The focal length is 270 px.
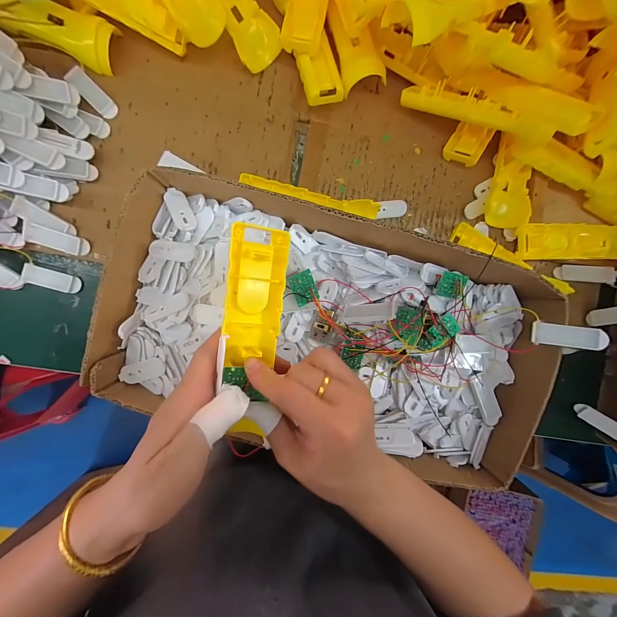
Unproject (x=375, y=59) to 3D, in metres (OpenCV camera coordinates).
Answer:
(0.076, -0.284, 0.307)

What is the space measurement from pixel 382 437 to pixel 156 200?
0.336 m

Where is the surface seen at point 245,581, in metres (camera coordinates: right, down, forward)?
(-0.041, 0.177, 0.175)

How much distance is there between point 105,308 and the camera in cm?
24.3

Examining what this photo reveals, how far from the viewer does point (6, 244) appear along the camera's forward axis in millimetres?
291

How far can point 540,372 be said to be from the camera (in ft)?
0.873

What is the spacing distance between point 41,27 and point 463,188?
1.628 ft

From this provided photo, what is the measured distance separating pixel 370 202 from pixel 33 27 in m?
0.391

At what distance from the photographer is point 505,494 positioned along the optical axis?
0.743 metres

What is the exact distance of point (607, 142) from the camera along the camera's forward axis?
0.262 meters

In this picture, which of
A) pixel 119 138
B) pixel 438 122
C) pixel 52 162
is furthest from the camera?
pixel 438 122

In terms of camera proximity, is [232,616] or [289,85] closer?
[232,616]

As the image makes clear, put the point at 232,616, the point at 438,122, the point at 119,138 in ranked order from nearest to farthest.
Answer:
1. the point at 232,616
2. the point at 119,138
3. the point at 438,122

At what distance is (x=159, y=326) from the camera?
27.1 centimetres

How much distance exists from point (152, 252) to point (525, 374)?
1.323 feet

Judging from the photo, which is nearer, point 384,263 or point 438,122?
point 384,263

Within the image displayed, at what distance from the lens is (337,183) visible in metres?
0.333

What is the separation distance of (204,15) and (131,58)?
103 mm

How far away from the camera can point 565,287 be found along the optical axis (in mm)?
334

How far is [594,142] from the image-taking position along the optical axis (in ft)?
0.893

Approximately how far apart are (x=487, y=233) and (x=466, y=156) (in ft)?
0.323

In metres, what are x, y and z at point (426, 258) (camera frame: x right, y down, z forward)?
(0.126, -0.053, 0.287)

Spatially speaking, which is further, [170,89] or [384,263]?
[170,89]
